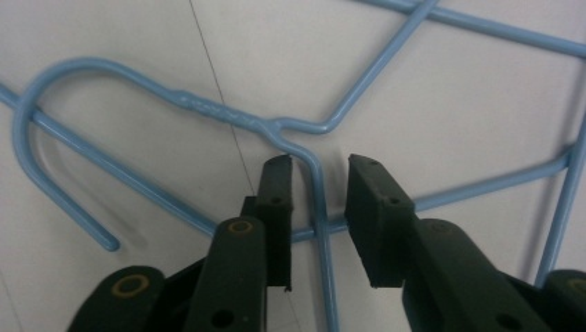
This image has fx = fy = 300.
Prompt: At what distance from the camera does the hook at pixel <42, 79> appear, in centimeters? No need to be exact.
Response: Close to 10 cm.

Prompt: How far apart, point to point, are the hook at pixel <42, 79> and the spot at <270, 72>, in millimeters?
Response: Roughly 79 mm in a straight line.

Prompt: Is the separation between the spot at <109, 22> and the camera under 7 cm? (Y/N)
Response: N

